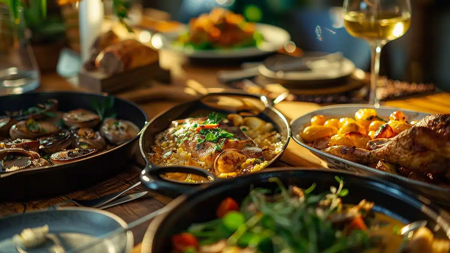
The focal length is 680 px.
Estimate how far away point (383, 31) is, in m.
0.971
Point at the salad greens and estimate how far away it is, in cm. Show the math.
Location: (279, 223)
Endpoints: (173, 237), (362, 219)
Apparent size = sqrt((362 - 173)^2 + (237 - 219)^2) = 190 px
Real size ≈ 18.3 cm
Depth = focal length * real size / apparent size = 680 * 18.3 / 190 = 65.5 cm
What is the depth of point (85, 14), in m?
1.240
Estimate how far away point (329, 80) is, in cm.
113.2
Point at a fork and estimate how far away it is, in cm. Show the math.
Location: (97, 200)
Endpoints: (49, 207), (140, 183)
Apparent size = sqrt((140 - 49)^2 + (207 - 183)^2) = 94 px
Real size ≈ 10.8 cm
Depth = focal length * real size / apparent size = 680 * 10.8 / 94 = 78.1 cm
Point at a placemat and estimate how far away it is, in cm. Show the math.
Location: (339, 90)
Endpoints: (229, 85), (438, 90)
Apparent size = sqrt((438 - 229)^2 + (90 - 85)^2) = 209 px
Real size ≈ 34.6 cm
Depth = focal length * real size / apparent size = 680 * 34.6 / 209 = 112.6 cm
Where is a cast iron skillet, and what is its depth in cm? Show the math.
Location: (198, 108)
Endpoints: (140, 174), (268, 100)
Apparent size = sqrt((268 - 140)^2 + (174 - 100)^2) = 148 px
Real size ≈ 20.0 cm
Depth = focal length * real size / apparent size = 680 * 20.0 / 148 = 91.9 cm
